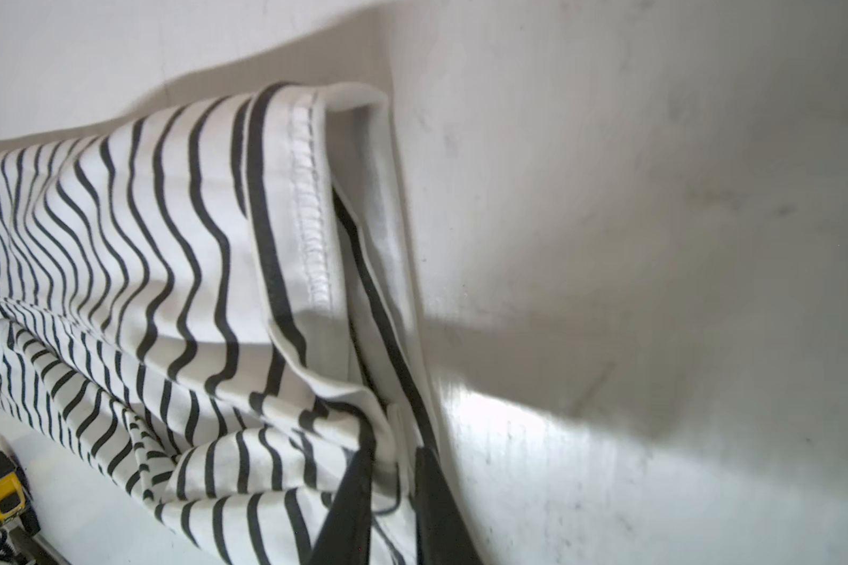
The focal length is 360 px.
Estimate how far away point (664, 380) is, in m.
0.086
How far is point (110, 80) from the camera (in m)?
0.139
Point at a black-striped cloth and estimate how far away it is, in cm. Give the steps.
Position in the image: (149, 266)
Opposite edges: (134, 121), (194, 543)
Size in the image = √((194 − 134)² + (543 − 121)²) = 426 px
True size ≈ 16.5 cm
Distance = focal length × true size ÷ size in the image = 360 × 16.5 ÷ 426 = 13.9 cm
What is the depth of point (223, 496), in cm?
15.5
